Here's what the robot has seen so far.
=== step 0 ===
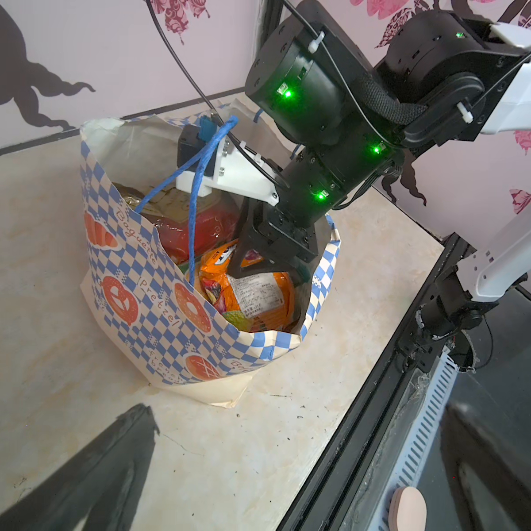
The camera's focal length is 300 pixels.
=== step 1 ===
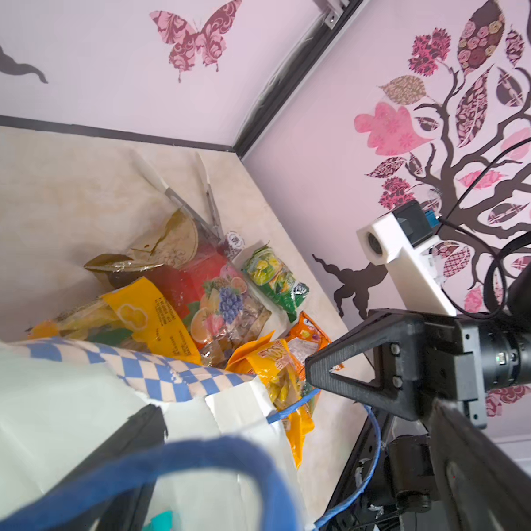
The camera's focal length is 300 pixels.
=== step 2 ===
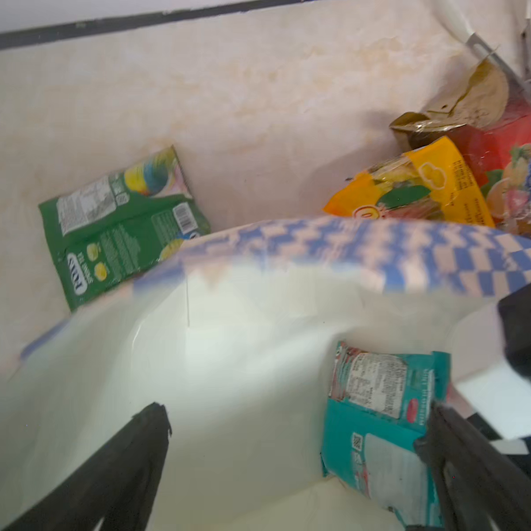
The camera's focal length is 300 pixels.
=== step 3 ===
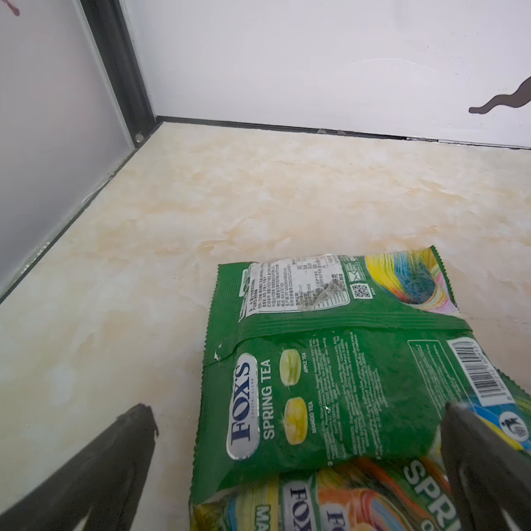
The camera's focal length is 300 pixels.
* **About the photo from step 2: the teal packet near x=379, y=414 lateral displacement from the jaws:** right: 0.080 m
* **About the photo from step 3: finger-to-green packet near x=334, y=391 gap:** 0.054 m
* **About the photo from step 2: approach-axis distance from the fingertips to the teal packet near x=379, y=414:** 0.117 m
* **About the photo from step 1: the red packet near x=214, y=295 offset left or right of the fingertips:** left: 0.116 m
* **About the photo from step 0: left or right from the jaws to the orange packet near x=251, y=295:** left
